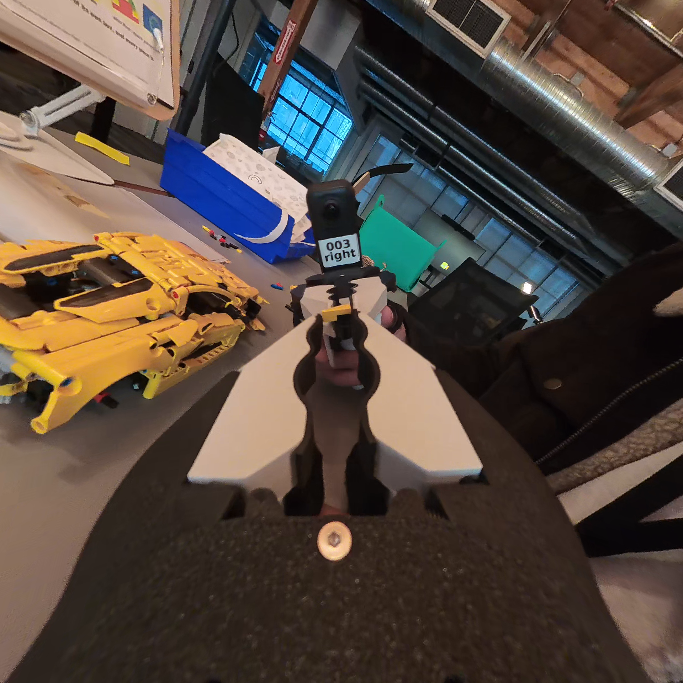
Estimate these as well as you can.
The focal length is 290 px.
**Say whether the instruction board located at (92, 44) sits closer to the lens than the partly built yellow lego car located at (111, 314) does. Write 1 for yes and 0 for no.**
0

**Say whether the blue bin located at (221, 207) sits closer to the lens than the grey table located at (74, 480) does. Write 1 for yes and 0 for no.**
0

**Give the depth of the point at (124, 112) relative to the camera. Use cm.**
Approximately 330 cm

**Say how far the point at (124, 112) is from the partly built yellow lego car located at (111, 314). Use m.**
Approximately 4.73 m

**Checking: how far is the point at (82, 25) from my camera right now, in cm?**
Approximately 31 cm

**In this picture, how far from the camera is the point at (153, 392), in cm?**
Approximately 19 cm

